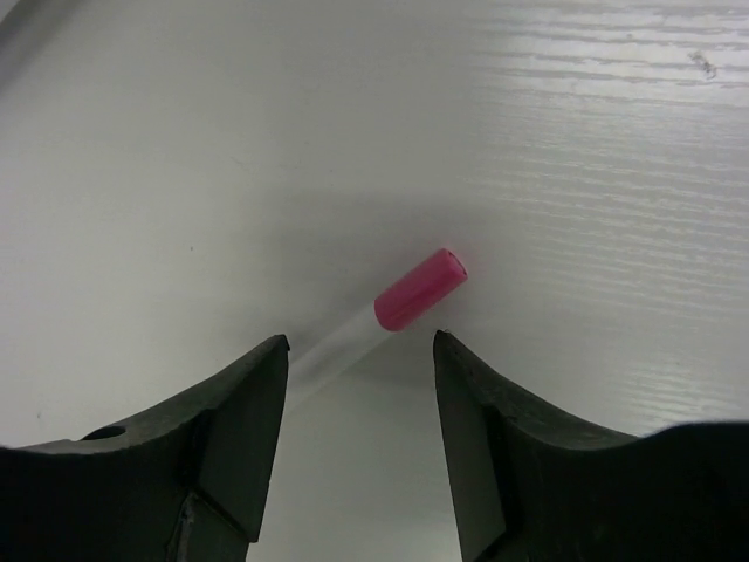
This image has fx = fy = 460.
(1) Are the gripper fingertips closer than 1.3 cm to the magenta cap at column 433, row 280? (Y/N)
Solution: N
